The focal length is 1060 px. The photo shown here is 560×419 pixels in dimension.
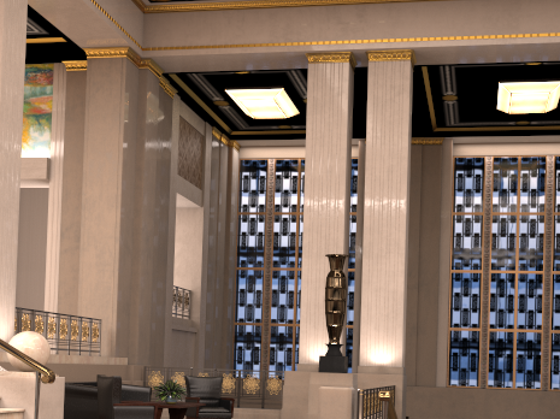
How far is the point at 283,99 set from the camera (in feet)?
71.3

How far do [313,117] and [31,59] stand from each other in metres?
5.19

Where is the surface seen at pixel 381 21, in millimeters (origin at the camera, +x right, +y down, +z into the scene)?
(1664, -3087, 18133)

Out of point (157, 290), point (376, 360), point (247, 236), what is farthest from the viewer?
point (247, 236)

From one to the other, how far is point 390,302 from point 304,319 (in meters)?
1.47

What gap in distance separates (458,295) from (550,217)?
271 centimetres

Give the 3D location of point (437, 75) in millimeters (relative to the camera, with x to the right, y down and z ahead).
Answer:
(2902, -2444, 20146)

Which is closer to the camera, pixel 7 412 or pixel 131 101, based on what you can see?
pixel 7 412

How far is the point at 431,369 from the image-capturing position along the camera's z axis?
2388 centimetres

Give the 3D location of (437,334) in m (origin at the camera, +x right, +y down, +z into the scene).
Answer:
(3.57, 2.83, 24.01)

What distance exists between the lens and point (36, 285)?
26.6 meters

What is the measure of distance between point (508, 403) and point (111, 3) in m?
12.2

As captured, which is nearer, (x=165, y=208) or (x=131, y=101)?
(x=131, y=101)

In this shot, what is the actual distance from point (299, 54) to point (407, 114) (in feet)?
7.05

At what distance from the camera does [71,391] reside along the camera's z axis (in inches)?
567

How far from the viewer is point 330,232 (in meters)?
17.9

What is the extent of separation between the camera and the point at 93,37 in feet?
58.5

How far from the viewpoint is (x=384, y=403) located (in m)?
12.1

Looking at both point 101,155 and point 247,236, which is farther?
point 247,236

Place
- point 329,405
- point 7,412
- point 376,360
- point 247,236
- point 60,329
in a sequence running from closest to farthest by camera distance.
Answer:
point 7,412 → point 329,405 → point 60,329 → point 376,360 → point 247,236

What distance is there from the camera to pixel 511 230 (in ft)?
80.9

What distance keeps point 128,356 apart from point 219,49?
5521mm

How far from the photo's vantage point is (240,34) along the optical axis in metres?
18.5
